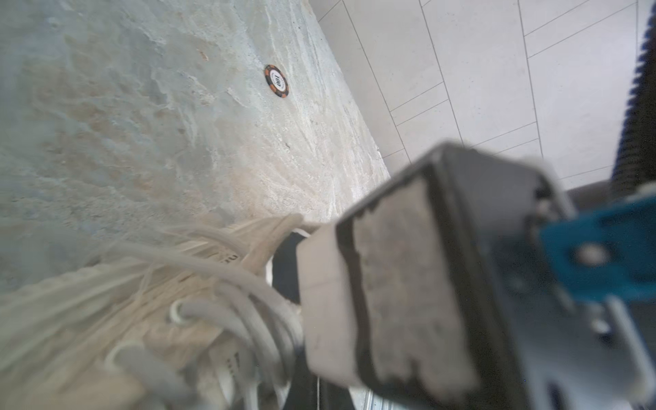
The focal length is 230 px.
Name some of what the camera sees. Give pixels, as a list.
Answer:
- laces [236, 275]

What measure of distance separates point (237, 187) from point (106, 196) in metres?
0.093

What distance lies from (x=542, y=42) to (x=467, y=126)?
16.5 cm

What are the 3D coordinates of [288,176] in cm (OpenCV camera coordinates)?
(-3.5, -4.2, 27.2)

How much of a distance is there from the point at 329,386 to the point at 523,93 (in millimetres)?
647

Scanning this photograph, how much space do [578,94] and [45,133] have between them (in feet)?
2.463

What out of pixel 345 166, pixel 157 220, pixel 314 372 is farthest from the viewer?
pixel 345 166

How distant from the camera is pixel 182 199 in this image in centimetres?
17.1

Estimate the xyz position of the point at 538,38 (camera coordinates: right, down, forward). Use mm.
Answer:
(404, -303, 419)

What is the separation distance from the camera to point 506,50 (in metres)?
0.441

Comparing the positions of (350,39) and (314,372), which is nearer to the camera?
(314,372)

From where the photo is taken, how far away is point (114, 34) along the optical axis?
0.529 feet

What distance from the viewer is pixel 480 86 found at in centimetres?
48.3

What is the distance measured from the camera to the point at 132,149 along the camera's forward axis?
6.04 inches

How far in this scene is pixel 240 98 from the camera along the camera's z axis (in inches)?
9.50

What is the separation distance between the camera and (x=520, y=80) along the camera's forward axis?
0.459m

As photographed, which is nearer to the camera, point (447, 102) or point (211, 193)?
point (211, 193)

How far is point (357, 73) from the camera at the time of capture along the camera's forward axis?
21.12 inches
